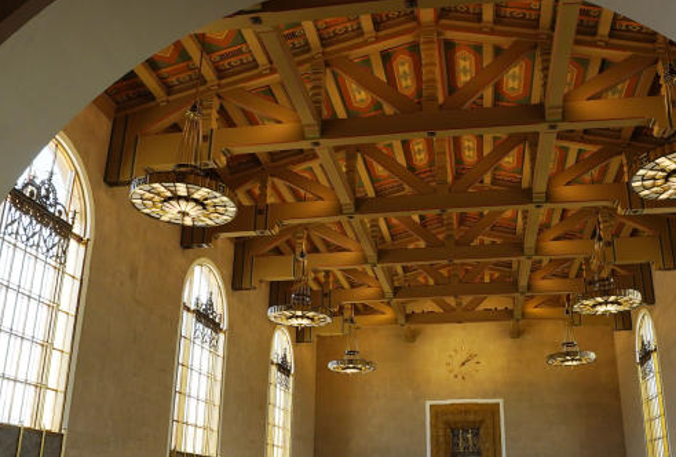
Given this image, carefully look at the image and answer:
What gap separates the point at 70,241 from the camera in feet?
44.2

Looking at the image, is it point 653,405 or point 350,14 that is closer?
point 350,14

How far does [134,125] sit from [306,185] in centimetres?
451

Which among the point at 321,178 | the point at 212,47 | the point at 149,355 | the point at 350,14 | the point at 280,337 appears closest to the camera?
the point at 350,14

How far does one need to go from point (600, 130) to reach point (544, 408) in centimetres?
1520

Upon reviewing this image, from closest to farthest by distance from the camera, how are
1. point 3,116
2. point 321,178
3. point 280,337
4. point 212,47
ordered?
point 3,116 → point 212,47 → point 321,178 → point 280,337

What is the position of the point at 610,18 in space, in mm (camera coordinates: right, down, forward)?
(4833, -3694, 11373)

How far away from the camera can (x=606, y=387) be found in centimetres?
2635

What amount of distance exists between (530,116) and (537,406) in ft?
60.0

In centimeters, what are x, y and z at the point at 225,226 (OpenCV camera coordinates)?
(-275, 0, 1708)

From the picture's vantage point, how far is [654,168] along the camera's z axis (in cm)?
952

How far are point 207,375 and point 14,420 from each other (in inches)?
294

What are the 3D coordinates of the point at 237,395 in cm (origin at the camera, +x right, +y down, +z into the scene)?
(-305, 525, 2067)

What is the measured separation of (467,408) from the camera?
2735 centimetres

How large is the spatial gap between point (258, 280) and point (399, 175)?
22.5 feet

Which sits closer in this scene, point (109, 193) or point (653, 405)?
point (109, 193)

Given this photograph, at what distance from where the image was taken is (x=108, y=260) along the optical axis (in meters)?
14.4

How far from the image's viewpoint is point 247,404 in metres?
21.3

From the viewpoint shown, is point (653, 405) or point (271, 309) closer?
point (271, 309)

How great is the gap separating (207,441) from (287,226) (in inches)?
258

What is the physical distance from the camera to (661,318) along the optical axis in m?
20.2

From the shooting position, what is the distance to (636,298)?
1567 centimetres

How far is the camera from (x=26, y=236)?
1232cm
